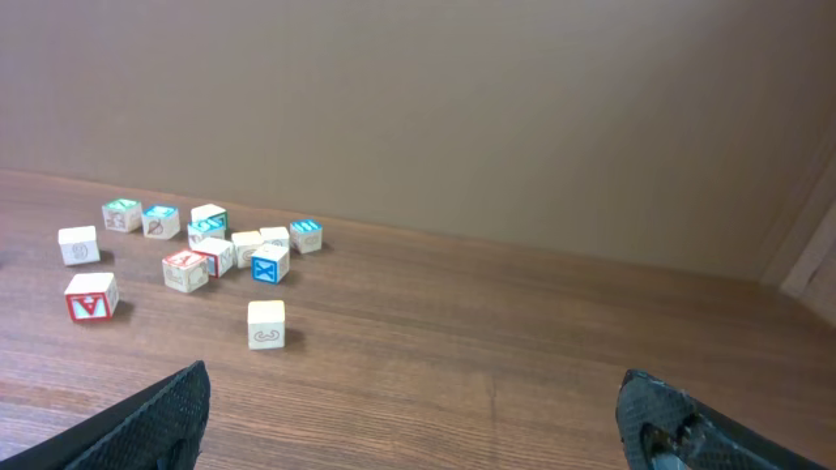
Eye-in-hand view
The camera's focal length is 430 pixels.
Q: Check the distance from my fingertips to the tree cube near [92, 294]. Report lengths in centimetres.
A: 38.5
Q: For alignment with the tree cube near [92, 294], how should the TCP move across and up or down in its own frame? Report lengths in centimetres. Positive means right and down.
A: -27.9, 12.6
